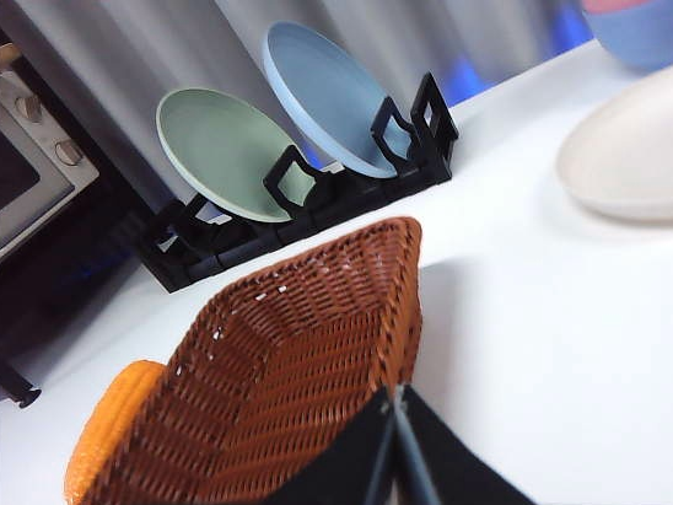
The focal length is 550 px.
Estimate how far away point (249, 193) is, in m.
0.647
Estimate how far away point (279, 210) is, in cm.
65.3
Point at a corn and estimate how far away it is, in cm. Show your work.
Pixel: (106, 424)
Opposite edges: (64, 497), (148, 360)
Size in pixels = sqrt((148 - 64)^2 + (497 - 360)^2) = 161 px
Physical size ≈ 12.4 cm
Depth = focal length * physical size / size in pixels = 550 * 12.4 / 161 = 42.4 cm
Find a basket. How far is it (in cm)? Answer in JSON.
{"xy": [299, 382], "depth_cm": 40.0}
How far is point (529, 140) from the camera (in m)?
0.563
